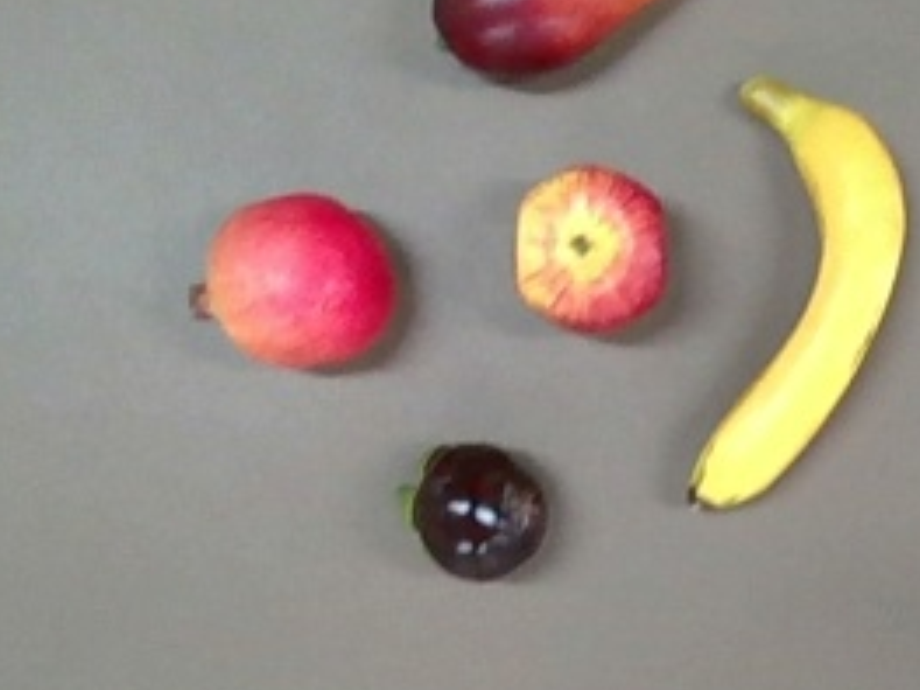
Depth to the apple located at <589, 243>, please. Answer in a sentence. It's roughly 562 mm from the lens.
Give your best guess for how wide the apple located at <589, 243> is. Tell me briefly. Roughly 64 mm.
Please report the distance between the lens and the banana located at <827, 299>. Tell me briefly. 587 mm from the camera.
